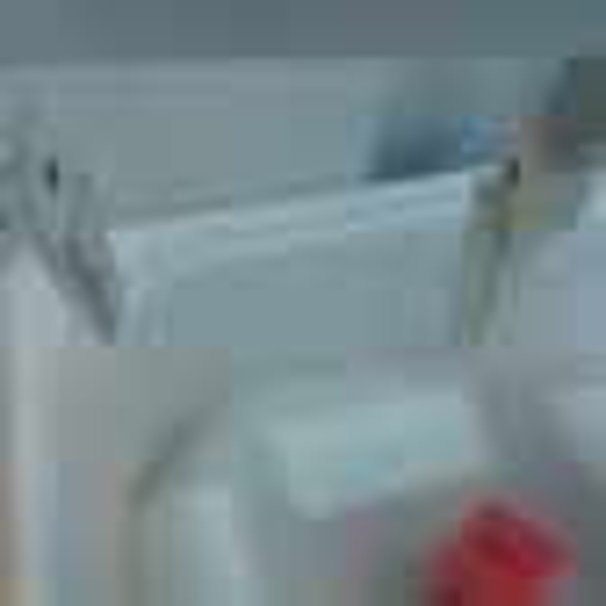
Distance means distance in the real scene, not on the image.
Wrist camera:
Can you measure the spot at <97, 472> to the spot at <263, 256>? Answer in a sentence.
It's about 11.2 cm.
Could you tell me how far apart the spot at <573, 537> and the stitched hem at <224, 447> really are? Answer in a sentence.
I'd need a view that shows the stitched hem, and this one doesn't.
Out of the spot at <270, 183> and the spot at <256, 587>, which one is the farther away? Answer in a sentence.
The spot at <270, 183> lies farther out.
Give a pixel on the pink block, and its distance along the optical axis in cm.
<501, 559>, 27.2 cm
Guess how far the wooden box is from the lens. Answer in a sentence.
This photo doesn't show any wooden box.
